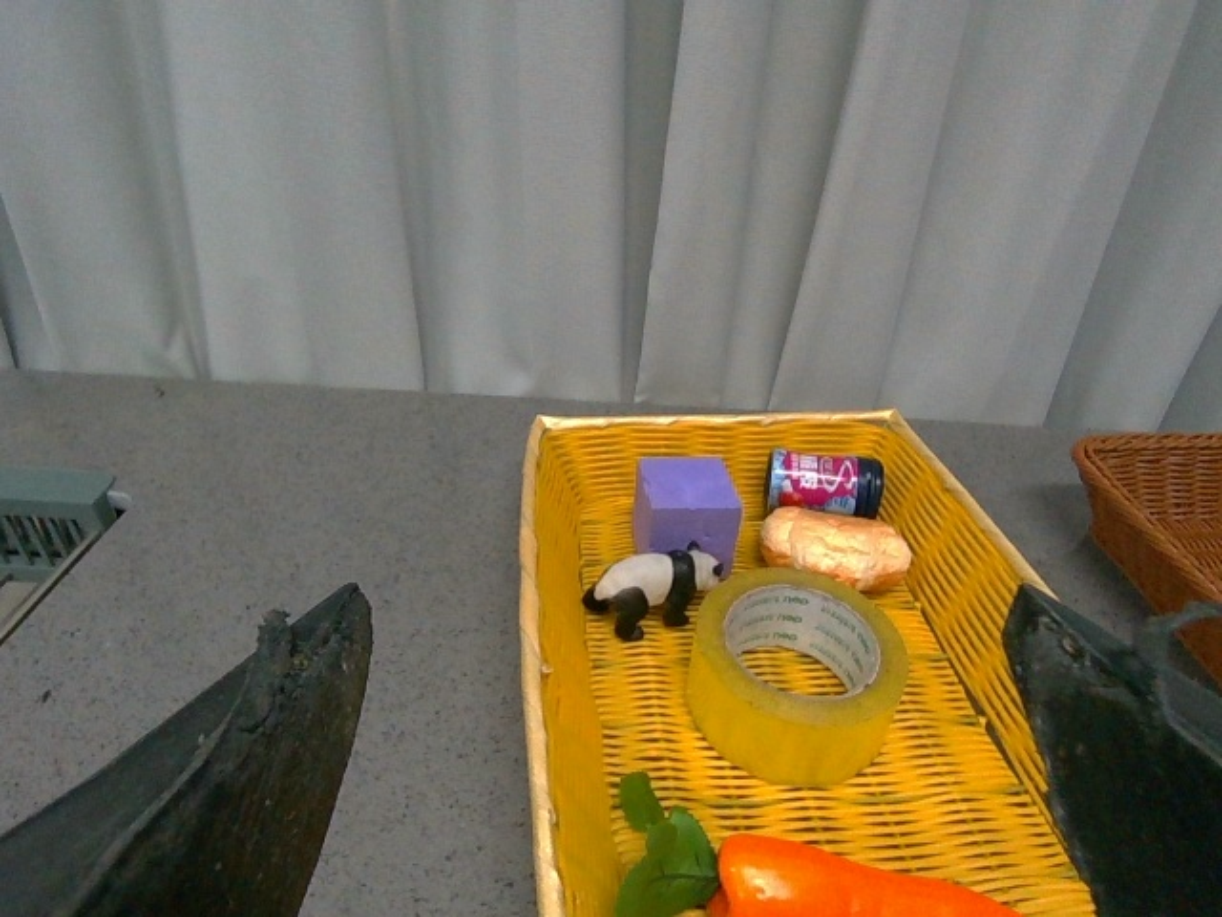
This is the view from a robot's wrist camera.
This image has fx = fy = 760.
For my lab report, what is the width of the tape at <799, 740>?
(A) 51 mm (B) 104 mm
(B)

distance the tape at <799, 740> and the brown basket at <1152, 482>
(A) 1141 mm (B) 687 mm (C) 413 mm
(C)

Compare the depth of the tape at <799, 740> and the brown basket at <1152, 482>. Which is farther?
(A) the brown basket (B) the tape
(A)

